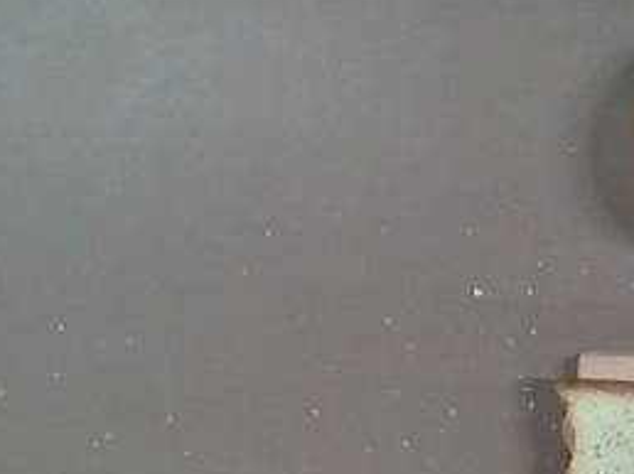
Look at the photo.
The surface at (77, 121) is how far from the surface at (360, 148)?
About 16.5 centimeters.
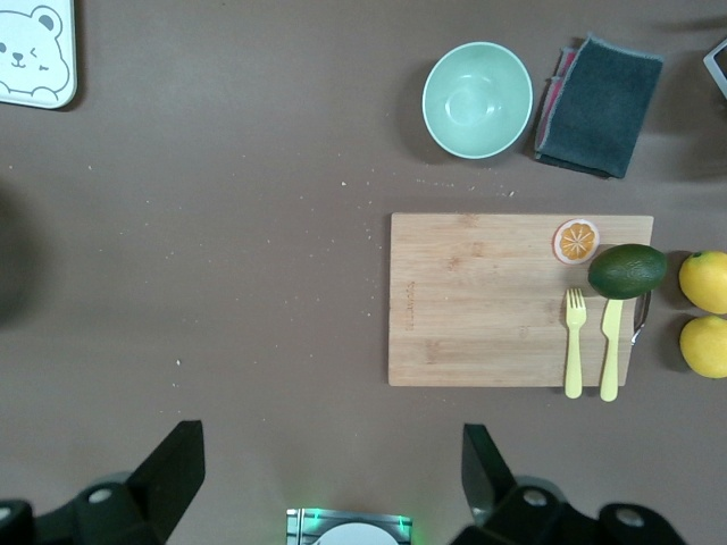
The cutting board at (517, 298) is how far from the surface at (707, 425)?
About 35.3 centimeters.
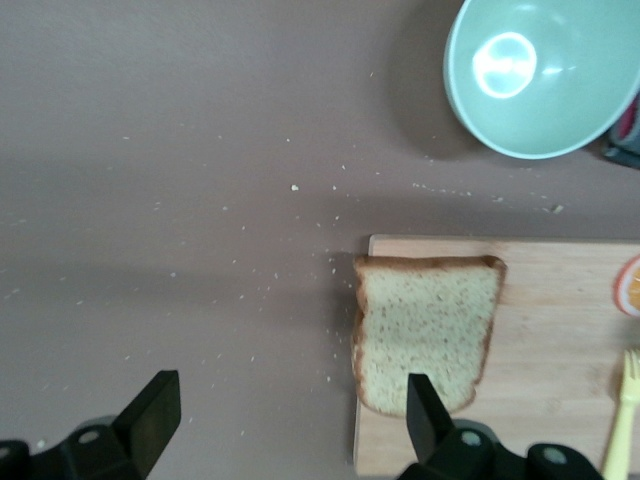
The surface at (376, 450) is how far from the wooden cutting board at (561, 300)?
About 21.2 centimeters.
